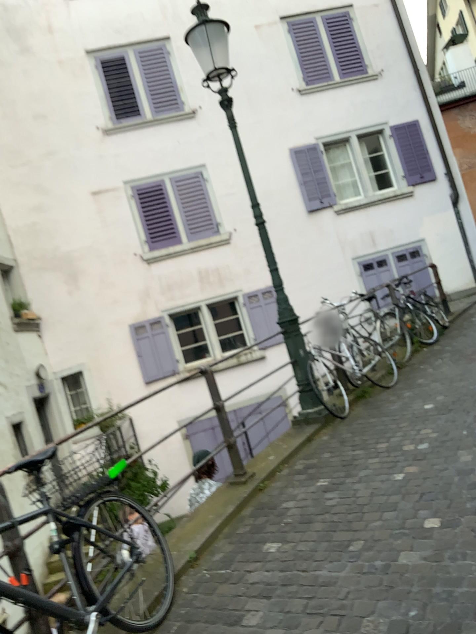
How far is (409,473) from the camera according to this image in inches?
136

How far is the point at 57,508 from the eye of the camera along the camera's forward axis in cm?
248

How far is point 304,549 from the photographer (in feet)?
9.50

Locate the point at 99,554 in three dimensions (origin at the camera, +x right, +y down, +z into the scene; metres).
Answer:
(-0.68, 1.16, 2.57)

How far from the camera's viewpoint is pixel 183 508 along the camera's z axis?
3916mm

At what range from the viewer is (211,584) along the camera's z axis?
9.32ft

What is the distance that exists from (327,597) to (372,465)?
1449mm

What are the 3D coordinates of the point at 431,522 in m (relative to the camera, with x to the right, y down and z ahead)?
(1.01, 1.09, 2.80)

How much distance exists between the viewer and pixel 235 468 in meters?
4.24

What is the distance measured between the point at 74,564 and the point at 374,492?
184cm

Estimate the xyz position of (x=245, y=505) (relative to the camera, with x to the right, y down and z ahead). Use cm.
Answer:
(5, 133, 372)

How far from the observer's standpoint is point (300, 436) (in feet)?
16.2

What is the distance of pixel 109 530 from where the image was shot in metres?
2.69

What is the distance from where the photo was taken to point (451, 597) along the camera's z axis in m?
2.21
